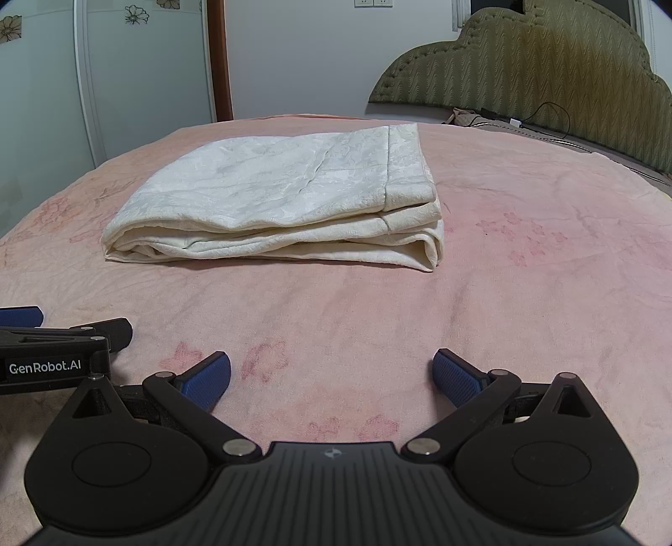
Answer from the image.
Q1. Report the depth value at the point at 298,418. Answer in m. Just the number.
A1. 0.126

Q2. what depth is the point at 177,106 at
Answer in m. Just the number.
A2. 1.106

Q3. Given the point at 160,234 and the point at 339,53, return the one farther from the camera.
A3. point at 339,53

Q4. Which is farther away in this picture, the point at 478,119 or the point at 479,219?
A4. point at 478,119

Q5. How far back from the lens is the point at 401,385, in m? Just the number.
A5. 0.138

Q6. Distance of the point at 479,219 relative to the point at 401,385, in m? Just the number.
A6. 0.197

